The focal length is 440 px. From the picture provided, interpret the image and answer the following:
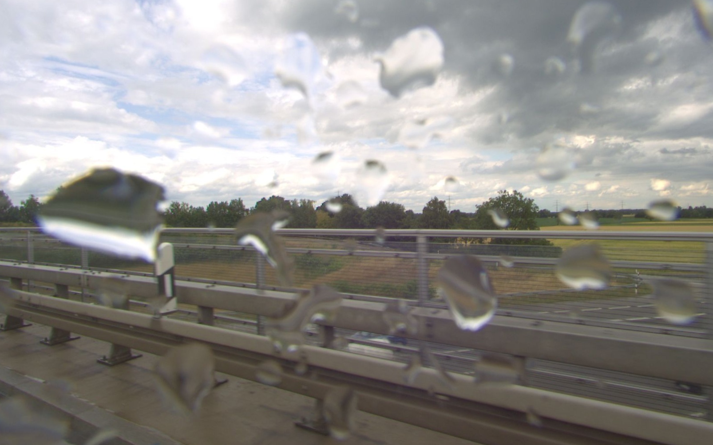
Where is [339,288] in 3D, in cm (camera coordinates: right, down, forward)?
(-163, 643, 4414)

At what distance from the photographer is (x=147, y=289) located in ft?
13.4

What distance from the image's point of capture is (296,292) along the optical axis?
159 ft

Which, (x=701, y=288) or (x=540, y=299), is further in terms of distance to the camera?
(x=540, y=299)

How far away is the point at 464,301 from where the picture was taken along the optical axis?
45.9 meters

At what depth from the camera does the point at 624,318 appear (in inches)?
1413

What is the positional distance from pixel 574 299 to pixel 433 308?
14.8m

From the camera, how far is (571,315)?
36782mm

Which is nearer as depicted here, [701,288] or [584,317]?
[701,288]

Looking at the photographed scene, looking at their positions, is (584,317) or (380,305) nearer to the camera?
(584,317)

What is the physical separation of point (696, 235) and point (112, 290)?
4.89 meters

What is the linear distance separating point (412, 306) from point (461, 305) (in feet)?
16.1

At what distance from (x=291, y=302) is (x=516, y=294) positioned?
24.0 metres

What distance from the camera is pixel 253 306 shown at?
44.4 m

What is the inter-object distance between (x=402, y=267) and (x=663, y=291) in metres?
74.6

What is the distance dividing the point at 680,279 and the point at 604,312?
40888mm

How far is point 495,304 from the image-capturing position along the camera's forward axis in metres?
43.2

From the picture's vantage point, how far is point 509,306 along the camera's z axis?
41.9 meters

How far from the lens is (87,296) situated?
7.12 meters

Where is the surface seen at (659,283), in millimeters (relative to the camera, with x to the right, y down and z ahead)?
(1942, 372, 2699)

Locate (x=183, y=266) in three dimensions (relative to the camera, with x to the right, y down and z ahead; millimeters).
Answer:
(-1441, 350, 3715)

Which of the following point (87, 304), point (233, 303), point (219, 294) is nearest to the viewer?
point (87, 304)

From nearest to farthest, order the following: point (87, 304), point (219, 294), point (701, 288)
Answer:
point (701, 288)
point (87, 304)
point (219, 294)
